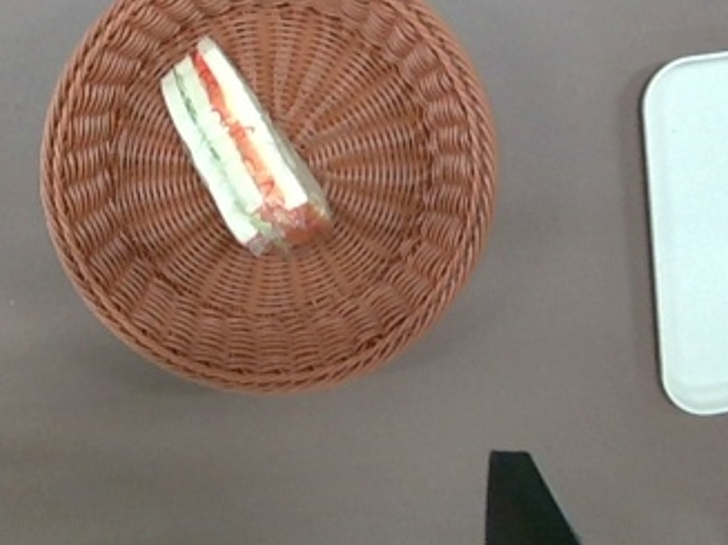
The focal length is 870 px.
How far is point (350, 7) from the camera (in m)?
0.56
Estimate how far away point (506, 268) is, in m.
0.63
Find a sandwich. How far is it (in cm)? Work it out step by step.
Position in the image: (243, 152)
Opposite edges: (199, 174), (273, 124)
Size in the image = √((273 − 199)² + (174 − 124)²) = 89 px
Physical size ≈ 5.3 cm
Depth = focal length × physical size / size in the image = 870 × 5.3 / 89 = 51.8 cm
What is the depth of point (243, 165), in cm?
50.2
